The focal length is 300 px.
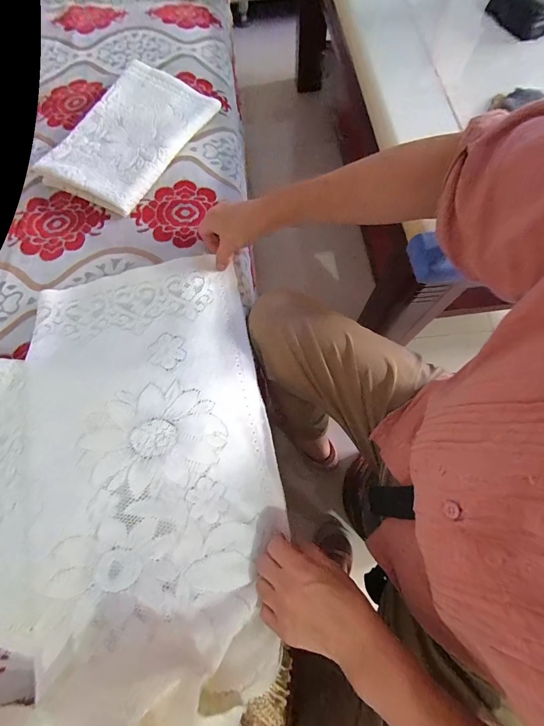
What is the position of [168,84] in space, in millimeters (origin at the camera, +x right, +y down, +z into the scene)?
(-201, -543, 588)

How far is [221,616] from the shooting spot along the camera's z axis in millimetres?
335

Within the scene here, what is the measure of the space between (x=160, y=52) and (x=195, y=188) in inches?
15.12

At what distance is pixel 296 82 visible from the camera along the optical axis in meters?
1.17

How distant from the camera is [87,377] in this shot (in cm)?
39.8

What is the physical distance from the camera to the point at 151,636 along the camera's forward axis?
0.32 m

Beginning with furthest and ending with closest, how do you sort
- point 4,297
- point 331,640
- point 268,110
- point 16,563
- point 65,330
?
point 268,110
point 4,297
point 65,330
point 16,563
point 331,640

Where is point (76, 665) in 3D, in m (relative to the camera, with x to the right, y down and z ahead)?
(-0.196, 0.304, 0.303)

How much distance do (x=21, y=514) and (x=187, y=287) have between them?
352 millimetres

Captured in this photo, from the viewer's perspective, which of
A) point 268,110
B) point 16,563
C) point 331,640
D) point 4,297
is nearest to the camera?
point 331,640

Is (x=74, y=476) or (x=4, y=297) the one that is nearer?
(x=74, y=476)

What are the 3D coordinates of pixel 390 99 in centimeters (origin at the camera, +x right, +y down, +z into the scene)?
(27.4, -61.0, 69.9)

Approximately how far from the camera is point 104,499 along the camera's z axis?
0.36 meters

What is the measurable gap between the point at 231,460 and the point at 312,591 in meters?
0.17

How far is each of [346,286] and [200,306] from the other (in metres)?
0.73

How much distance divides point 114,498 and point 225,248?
36.4 centimetres

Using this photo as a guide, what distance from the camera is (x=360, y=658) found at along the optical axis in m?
0.28

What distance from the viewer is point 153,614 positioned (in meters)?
0.33

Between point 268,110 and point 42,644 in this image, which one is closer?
point 42,644

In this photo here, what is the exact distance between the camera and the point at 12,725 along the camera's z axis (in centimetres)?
29.0

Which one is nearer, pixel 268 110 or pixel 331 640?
pixel 331 640

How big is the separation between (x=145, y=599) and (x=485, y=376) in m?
0.41

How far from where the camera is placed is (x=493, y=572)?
8.06 inches
